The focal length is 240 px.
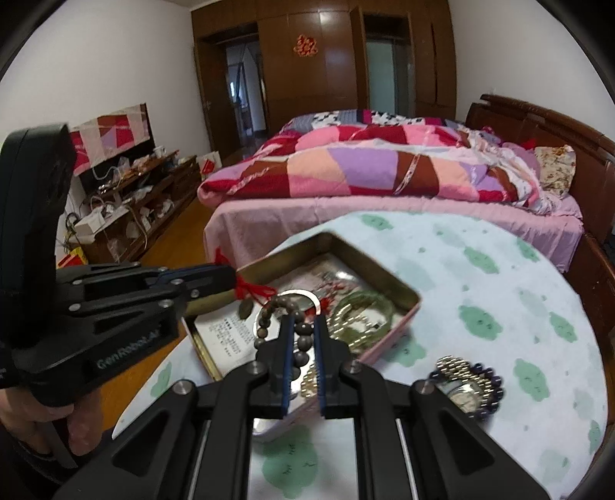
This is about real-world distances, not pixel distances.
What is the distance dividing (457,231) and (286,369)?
15.51 inches

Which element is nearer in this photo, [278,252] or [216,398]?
[216,398]

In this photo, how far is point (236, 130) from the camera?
3.562 meters

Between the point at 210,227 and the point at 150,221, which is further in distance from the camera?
the point at 150,221

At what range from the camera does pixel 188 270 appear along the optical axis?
5.51 inches

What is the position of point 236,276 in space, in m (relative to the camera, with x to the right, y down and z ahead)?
(-0.046, 0.010, 0.165)

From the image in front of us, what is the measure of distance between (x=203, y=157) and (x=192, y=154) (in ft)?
0.521

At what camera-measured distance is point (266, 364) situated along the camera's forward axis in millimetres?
80

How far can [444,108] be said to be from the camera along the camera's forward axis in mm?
2270

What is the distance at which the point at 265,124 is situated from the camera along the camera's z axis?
411.4 cm

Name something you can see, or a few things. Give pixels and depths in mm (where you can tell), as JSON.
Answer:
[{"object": "green bangle", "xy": [365, 304]}, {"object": "silver bangle", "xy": [304, 298]}, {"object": "open metal tin", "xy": [384, 277], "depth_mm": 244}, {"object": "cloud-print tablecloth", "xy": [481, 269], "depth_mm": 272}, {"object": "brown bead bracelet", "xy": [265, 323]}, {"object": "cluttered low cabinet", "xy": [127, 192], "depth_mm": 1369}]

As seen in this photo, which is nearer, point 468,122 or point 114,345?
point 114,345

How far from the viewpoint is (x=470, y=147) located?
96.9 centimetres

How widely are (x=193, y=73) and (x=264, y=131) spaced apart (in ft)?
7.110

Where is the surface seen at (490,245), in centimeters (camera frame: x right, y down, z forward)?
(32.4, -2.9, 30.3)

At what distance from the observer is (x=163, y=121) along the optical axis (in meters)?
1.869

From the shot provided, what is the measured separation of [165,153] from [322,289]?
213.6 cm

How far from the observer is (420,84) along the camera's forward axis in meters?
2.098
